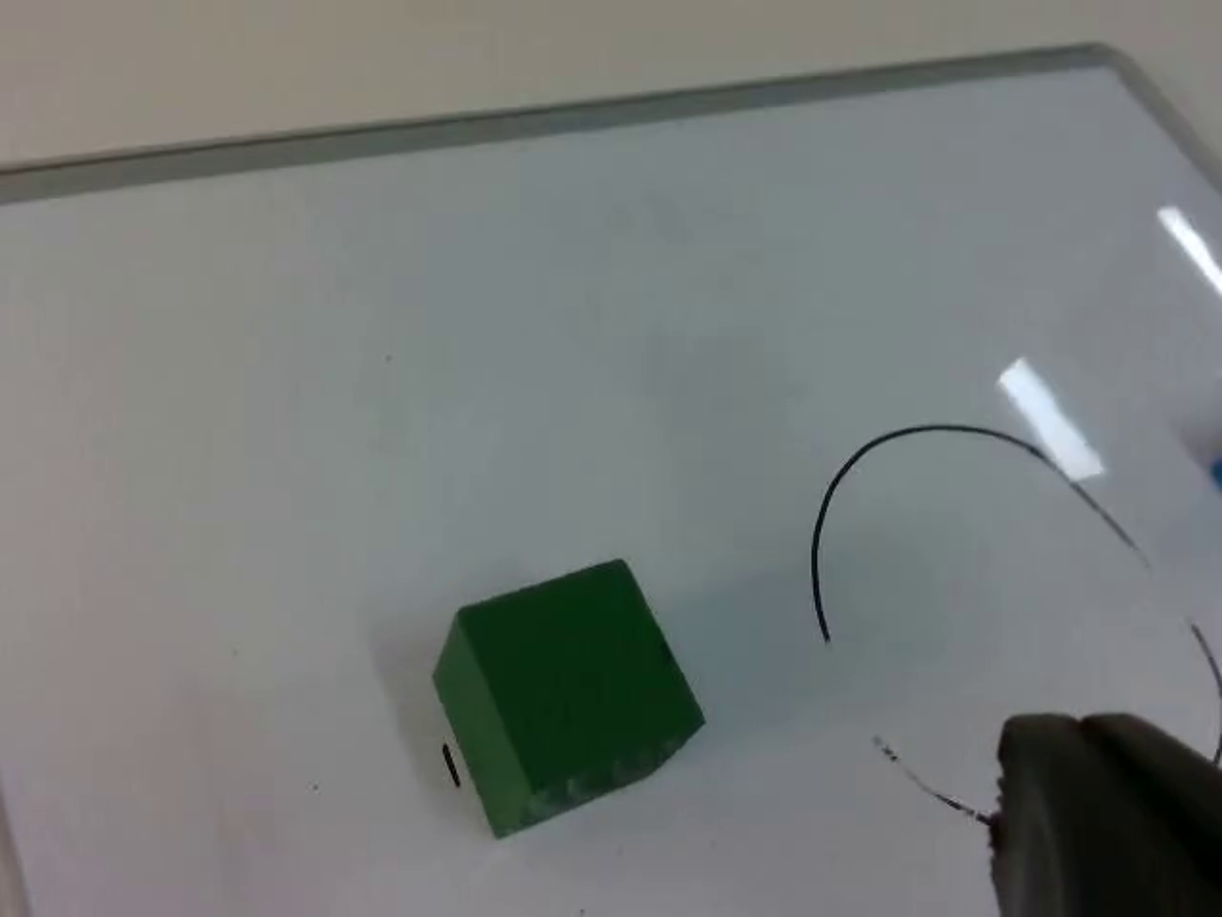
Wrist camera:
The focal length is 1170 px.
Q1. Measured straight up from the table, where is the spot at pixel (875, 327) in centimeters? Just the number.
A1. 0.0

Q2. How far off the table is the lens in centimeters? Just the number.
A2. 31.7

